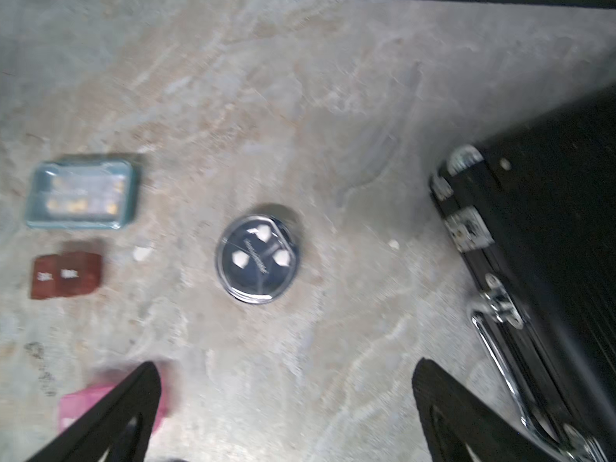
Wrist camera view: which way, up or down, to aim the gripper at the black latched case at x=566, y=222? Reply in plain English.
I'd say up.
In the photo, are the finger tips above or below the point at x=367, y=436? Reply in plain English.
The finger tips appear above the point at x=367, y=436 in the photo.
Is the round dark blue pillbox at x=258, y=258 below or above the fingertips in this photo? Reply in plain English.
In the photo, the round dark blue pillbox at x=258, y=258 is above the fingertips.
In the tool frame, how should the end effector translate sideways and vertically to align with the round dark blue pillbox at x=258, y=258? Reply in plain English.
Go 2.0 cm to the left and 4.8 cm down.
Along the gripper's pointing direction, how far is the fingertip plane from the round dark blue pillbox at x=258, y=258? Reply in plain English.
14.7 cm in the pointing direction.
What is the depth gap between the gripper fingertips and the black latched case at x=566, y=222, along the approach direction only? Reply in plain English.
Around 9.2 cm to go.
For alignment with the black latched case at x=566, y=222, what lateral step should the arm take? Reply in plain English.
I'd say 18.6 cm to the right.
